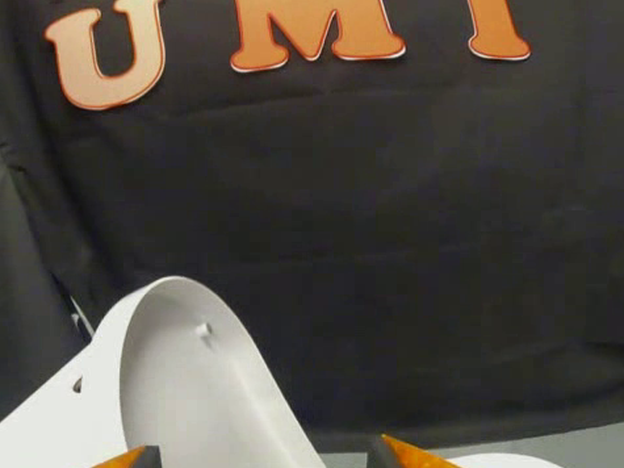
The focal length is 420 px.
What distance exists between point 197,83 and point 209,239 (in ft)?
1.46

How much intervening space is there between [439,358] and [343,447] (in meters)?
0.62

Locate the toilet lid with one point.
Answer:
(184, 381)

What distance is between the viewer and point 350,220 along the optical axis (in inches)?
39.55

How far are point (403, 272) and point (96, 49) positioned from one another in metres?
1.01

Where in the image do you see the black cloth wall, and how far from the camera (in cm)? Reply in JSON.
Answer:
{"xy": [406, 235], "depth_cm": 101.2}

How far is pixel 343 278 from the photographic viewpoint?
1059mm

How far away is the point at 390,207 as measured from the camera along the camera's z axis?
99.1 cm

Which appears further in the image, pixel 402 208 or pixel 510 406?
pixel 510 406

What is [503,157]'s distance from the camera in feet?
3.08

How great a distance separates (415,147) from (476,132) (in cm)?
16.0

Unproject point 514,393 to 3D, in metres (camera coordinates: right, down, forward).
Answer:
(0.691, 0.579, 1.191)

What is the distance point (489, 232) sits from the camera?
999 mm

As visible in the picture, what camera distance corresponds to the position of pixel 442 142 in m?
0.94

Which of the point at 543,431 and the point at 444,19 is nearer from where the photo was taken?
the point at 444,19

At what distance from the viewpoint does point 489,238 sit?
3.291 ft

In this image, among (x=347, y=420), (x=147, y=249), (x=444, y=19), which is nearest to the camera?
(x=444, y=19)

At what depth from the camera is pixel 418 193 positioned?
978 mm

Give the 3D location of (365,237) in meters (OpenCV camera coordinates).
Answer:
(0.130, 0.008, 1.017)
